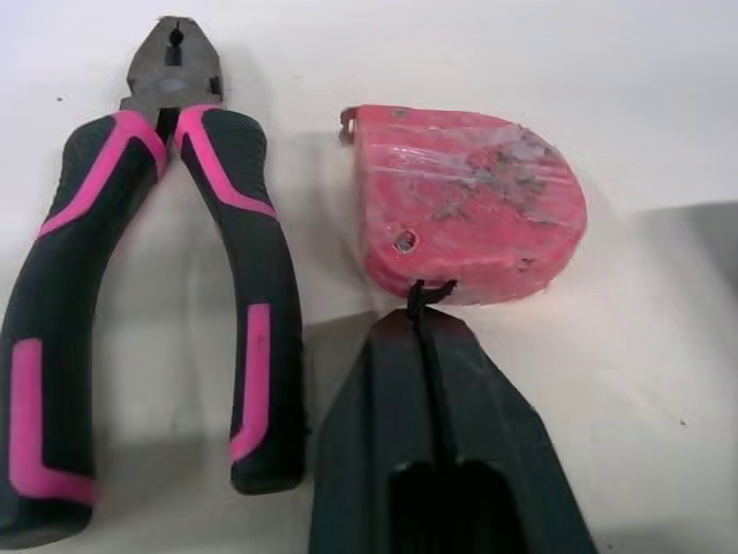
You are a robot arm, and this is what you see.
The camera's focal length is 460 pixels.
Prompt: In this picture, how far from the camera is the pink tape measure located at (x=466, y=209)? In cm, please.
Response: roughly 10.3cm

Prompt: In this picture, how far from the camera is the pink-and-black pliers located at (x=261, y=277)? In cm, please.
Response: roughly 9.2cm

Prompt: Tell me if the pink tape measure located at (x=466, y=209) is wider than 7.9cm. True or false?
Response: false

